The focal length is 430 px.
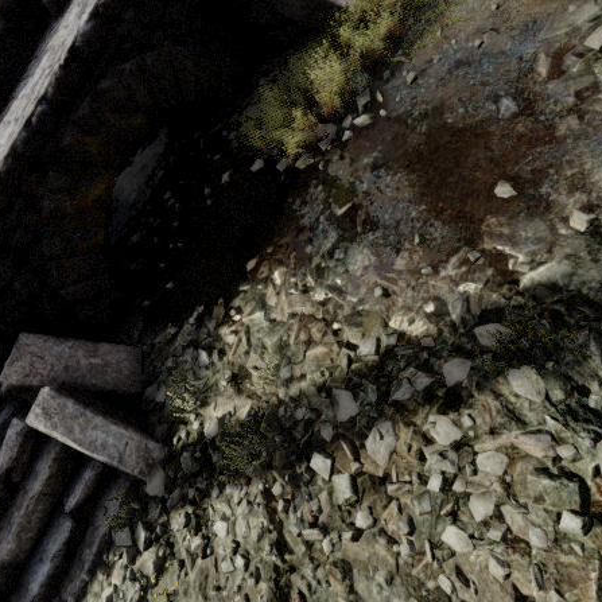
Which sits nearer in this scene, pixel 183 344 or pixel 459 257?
pixel 459 257

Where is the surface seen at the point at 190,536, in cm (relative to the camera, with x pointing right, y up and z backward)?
(-73, -155, -291)

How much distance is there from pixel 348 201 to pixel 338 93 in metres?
1.08

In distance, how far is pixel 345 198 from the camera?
3191mm

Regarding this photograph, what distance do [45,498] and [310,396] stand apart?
2410mm

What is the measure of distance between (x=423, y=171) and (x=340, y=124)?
105 cm

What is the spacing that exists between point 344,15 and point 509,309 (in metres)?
2.95

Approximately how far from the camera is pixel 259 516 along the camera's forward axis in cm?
267

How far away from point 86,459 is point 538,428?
10.8 ft

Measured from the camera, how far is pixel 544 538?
1803 millimetres

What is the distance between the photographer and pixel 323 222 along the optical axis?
3.24 m

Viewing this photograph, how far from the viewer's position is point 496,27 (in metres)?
2.90

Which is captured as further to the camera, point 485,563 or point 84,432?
point 84,432

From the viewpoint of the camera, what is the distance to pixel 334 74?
343 cm

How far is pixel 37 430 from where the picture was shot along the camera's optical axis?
3495 millimetres

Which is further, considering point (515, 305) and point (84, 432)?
point (84, 432)

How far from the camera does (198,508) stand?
2.98 meters

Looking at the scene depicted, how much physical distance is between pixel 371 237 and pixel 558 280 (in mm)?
1151

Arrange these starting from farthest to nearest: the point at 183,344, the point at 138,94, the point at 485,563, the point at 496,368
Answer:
the point at 138,94, the point at 183,344, the point at 496,368, the point at 485,563

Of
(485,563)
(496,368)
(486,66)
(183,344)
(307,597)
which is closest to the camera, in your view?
(485,563)

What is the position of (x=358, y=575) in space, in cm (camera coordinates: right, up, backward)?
(28, -134, -220)

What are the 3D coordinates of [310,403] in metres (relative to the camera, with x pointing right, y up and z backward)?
(0.06, -0.63, -2.73)

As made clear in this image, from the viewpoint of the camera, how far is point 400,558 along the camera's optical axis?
2.11 metres
